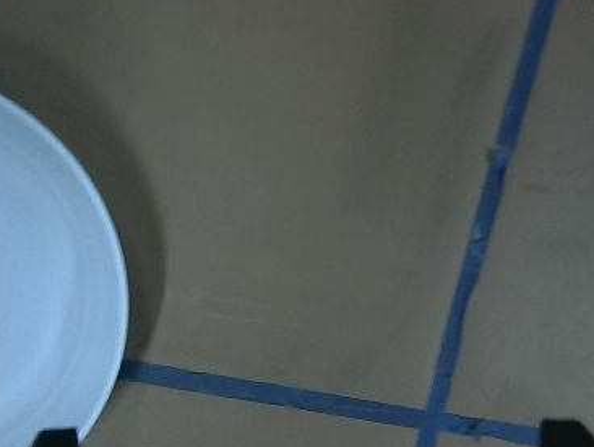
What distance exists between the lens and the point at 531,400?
1.257 feet

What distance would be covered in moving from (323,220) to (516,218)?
0.298 ft

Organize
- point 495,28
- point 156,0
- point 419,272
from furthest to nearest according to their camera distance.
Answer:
point 419,272 > point 495,28 > point 156,0

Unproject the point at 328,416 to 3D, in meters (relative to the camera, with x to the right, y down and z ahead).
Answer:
(0.015, 0.092, 0.369)

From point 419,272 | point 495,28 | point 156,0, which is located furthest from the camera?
point 419,272

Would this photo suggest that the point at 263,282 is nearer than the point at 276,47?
No

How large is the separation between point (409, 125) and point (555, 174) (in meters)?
0.074

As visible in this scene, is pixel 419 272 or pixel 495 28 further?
pixel 419 272

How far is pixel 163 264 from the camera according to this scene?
339 mm

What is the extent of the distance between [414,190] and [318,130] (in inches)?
2.08

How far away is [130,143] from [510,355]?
0.678ft

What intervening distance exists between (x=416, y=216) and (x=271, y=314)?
8.0 cm

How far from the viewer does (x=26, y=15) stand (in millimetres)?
305

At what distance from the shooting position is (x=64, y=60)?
311 mm

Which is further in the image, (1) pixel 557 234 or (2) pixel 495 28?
(1) pixel 557 234

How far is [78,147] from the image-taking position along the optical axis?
0.321 metres

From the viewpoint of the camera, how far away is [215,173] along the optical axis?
1.089ft

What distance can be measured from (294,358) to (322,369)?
0.015 m

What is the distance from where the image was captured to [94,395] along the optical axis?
328mm

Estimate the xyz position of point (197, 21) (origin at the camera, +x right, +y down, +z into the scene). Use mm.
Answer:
(-43, -86, 315)

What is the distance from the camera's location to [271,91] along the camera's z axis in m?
0.327

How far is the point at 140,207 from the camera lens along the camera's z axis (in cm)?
33.1

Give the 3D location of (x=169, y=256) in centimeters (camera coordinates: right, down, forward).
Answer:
(-5.7, 1.5, 33.9)
